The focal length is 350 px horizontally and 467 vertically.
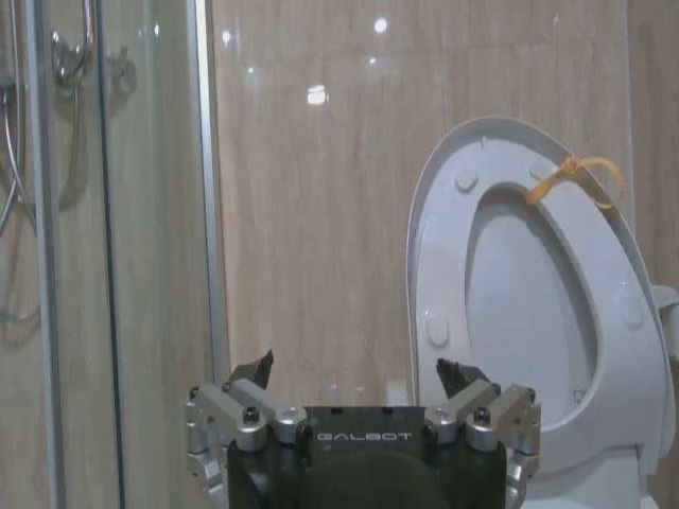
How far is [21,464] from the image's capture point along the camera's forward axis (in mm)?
865

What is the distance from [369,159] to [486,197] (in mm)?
346

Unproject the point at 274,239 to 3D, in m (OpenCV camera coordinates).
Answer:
(-0.173, -0.040, 0.883)

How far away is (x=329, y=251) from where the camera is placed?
880 mm

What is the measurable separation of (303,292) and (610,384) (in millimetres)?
625

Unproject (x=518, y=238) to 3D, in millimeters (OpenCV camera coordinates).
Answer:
(313, -30, 612)

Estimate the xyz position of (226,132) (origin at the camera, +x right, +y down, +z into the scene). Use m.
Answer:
(-0.302, -0.252, 0.903)

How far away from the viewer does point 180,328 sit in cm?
74.2

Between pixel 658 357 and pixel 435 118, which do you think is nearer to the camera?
pixel 658 357

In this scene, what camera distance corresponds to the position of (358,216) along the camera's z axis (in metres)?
0.880

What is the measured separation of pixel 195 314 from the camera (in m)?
0.802

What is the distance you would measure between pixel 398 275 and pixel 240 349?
1.396 feet

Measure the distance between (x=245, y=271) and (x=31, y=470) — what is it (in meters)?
0.646

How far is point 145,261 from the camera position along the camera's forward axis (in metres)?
0.610

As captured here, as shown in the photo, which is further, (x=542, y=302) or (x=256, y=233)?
(x=256, y=233)

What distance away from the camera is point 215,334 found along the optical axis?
2.797 ft

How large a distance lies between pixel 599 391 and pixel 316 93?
0.751 meters

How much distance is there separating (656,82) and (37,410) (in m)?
1.627

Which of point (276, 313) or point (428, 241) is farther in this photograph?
point (276, 313)

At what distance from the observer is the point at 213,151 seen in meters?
0.882

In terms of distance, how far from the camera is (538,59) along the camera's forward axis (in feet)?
2.879
